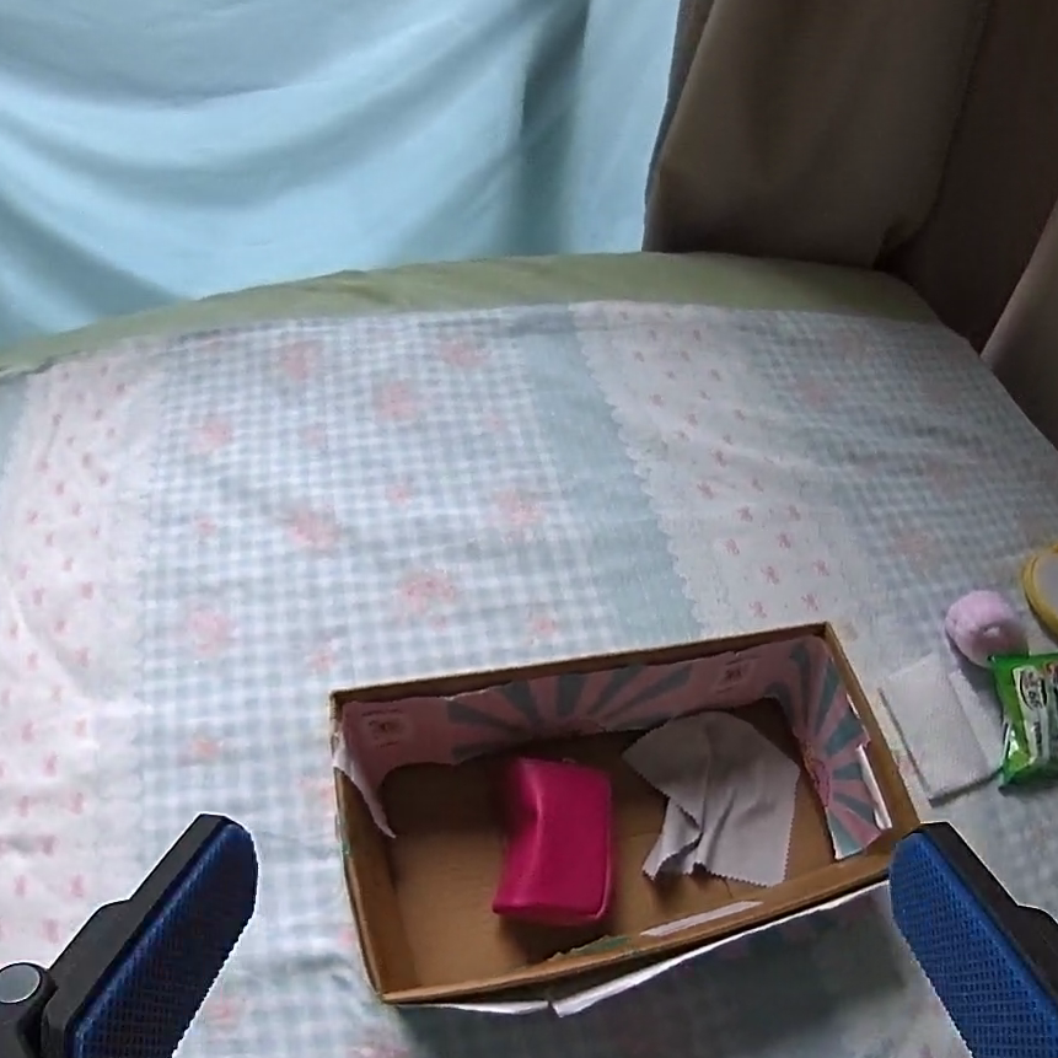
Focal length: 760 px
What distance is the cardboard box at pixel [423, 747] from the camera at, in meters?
0.453 meters
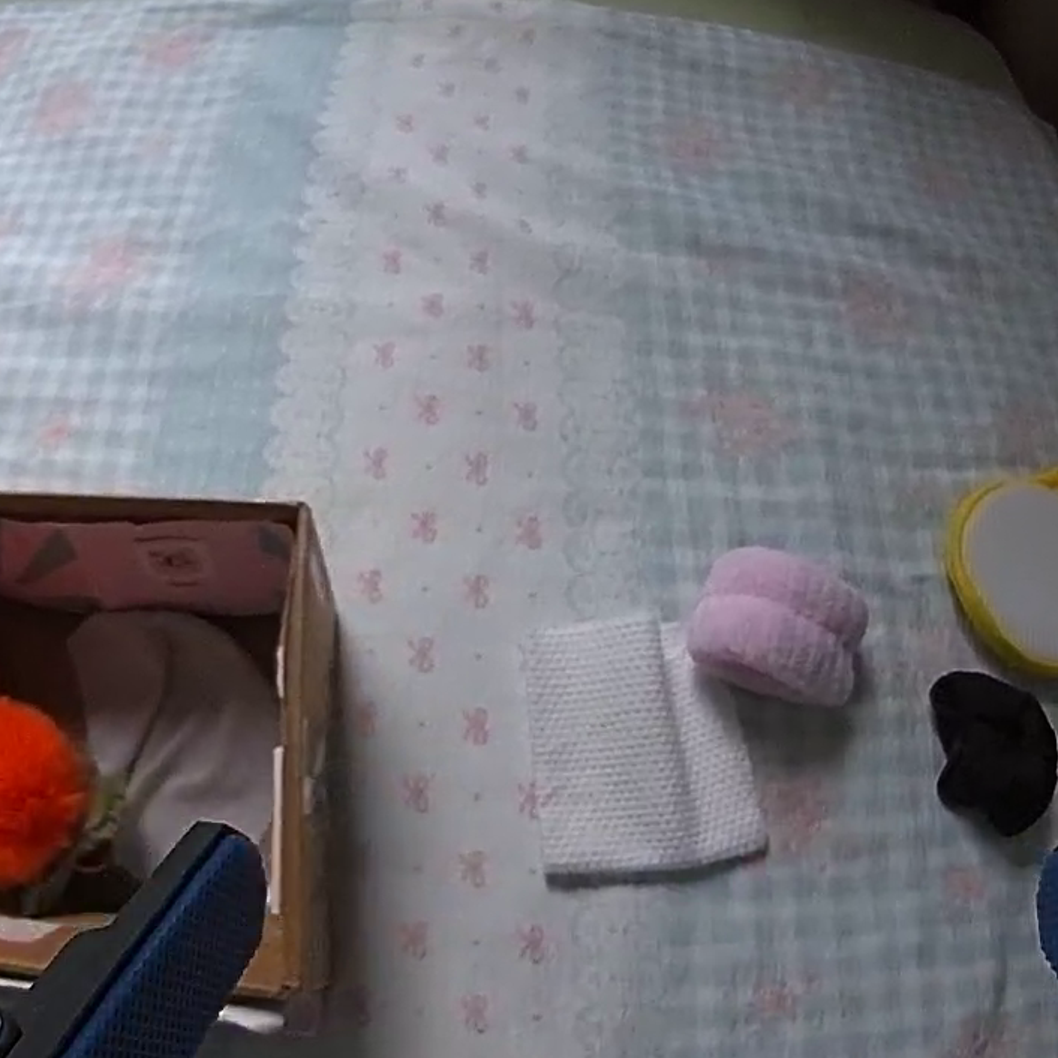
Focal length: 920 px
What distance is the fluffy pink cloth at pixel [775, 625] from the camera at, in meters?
0.367 meters
